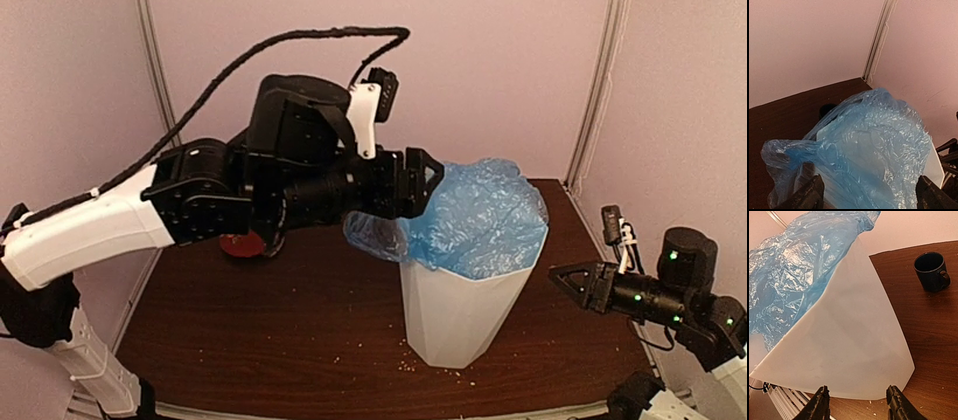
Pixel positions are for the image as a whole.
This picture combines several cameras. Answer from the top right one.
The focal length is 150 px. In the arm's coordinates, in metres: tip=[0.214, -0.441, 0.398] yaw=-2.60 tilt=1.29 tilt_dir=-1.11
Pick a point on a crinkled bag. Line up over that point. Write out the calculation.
Crinkled bag: pixel (873, 135)
Spot straight below the gripper: (849, 206)
Gap right in the picture ≈ 0.026 m
Gap up in the picture ≈ 0.106 m
Picture right, in the arm's axes = (cos(yaw), sin(yaw)) = (cos(-2.60), sin(-2.60)) = (-0.857, -0.516)
Picture up, in the arm's axes = (-sin(yaw), cos(yaw)) = (0.516, -0.857)
Move = gap right × picture right + gap up × picture up = 0.026 × (-0.857, -0.516) + 0.106 × (0.516, -0.857) = (0.032, -0.104) m
Goal = tip + move = (0.214, -0.441) + (0.032, -0.104) = (0.246, -0.545) m
Distance to move = √(0.032² + (-0.104)²) = 0.109 m
Lined up to begin with (within 0.02 m)? 0.109 ≥ 0.02, so no
